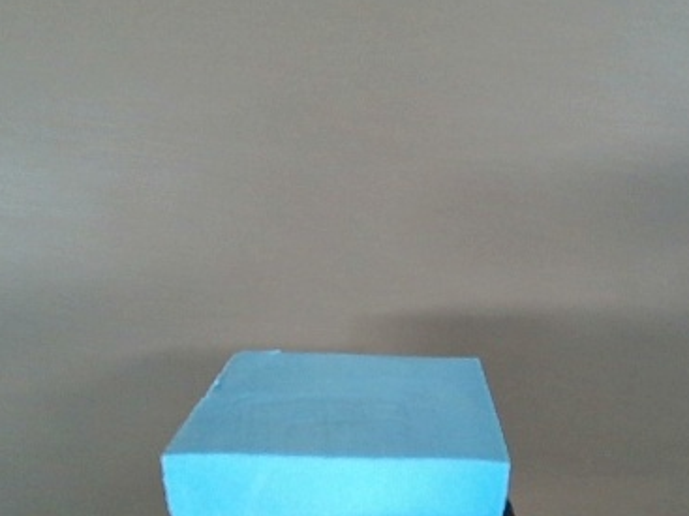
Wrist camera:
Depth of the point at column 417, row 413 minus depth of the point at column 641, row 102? -4.2in
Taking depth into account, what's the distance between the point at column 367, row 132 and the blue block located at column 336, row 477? 6.0in
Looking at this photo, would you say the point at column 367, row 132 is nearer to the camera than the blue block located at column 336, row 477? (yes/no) no
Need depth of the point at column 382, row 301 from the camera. 10.0in
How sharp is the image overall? Somewhat soft and grainy
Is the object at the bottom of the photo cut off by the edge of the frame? Yes, its lower part runs out of the frame.
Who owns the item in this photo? Can't tell from the photo
